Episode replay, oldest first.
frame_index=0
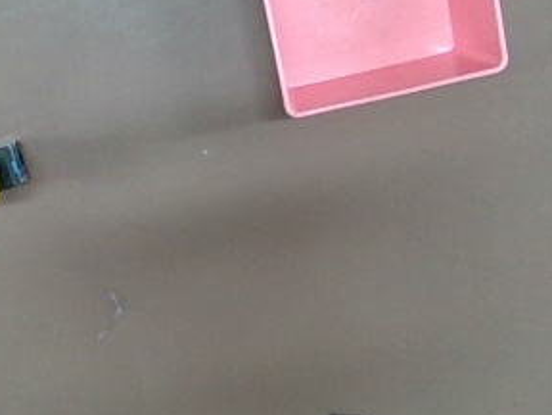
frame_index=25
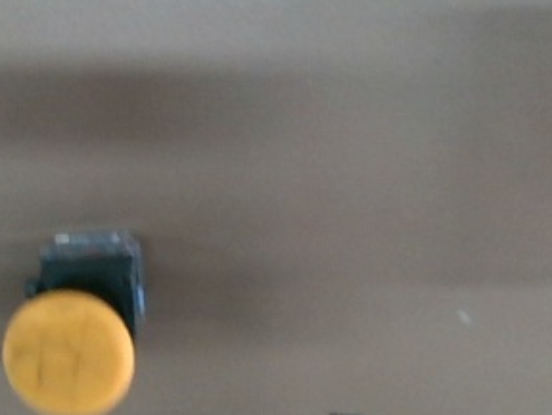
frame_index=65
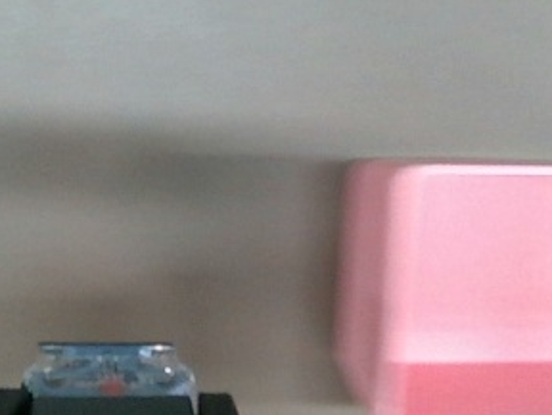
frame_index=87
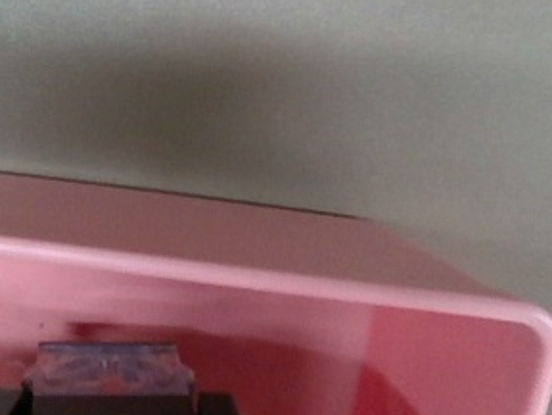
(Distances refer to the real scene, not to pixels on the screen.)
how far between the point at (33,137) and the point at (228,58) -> approx. 5.2 cm
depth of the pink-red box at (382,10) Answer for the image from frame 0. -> approx. 53.8 cm
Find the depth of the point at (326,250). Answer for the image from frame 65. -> approx. 33.6 cm
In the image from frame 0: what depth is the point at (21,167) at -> approx. 52.1 cm
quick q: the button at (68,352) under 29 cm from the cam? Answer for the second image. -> yes
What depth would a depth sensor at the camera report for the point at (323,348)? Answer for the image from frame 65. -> approx. 34.5 cm
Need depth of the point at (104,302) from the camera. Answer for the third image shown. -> approx. 31.7 cm
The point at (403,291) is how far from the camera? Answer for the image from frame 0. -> approx. 60.0 cm
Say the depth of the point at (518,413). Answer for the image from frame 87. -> approx. 14.0 cm
